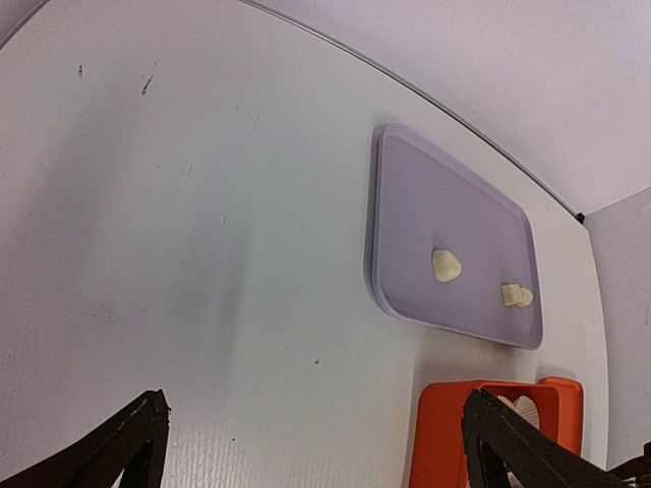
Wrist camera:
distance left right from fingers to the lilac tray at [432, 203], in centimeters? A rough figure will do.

right by 13

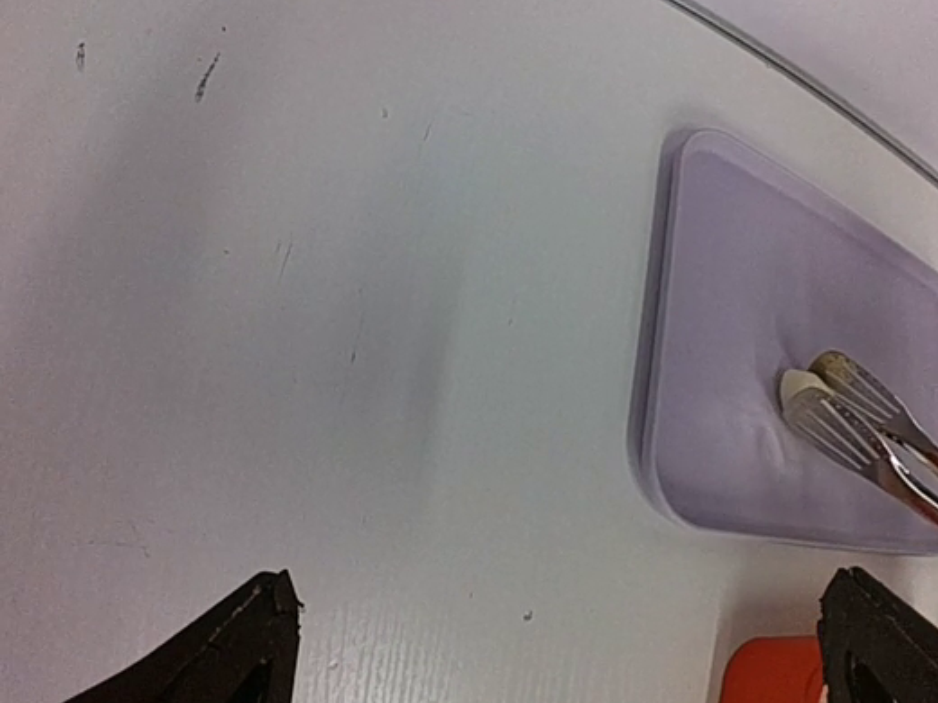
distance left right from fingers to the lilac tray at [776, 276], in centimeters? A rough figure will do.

right by 13

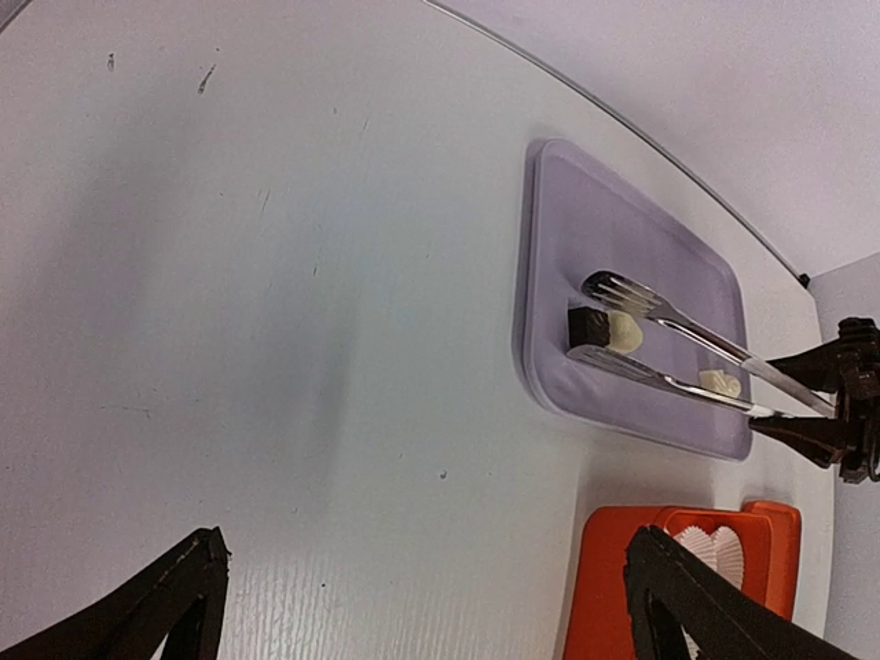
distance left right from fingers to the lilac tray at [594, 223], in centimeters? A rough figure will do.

right by 13

